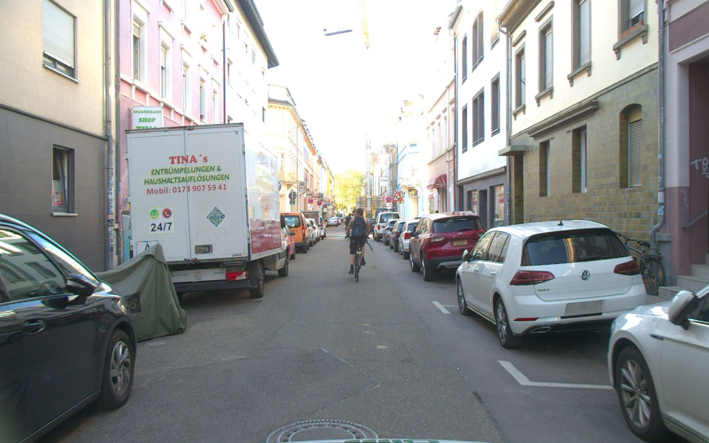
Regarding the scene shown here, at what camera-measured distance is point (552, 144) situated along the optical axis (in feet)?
56.1

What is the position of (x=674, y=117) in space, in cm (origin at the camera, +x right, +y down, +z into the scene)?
(563, -171, 1068)

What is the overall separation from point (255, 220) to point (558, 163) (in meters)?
9.28

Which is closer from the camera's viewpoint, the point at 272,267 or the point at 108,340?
the point at 108,340

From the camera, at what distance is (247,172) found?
35.7 ft

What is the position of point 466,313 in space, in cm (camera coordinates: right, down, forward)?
(177, 152, 995)

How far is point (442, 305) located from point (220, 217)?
4.30m

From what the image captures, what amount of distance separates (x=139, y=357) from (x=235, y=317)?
4.57m

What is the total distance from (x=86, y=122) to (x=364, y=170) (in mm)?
55361

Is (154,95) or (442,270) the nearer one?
(442,270)

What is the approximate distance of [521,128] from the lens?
20.3 m

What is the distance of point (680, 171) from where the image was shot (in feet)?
34.6

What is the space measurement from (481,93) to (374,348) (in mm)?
21162

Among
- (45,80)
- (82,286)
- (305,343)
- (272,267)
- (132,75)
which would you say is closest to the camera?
(82,286)

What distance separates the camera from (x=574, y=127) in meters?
15.4

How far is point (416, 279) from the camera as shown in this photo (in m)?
15.3

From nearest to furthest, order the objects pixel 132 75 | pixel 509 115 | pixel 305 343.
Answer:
pixel 305 343, pixel 132 75, pixel 509 115

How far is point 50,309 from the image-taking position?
3958 mm

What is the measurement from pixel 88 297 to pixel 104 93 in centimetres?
1205

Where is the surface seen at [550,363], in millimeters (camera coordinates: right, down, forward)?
(2129, 1546, 6661)

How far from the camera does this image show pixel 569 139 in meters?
15.7

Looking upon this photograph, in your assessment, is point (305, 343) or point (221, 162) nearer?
point (305, 343)

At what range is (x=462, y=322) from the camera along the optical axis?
9143mm
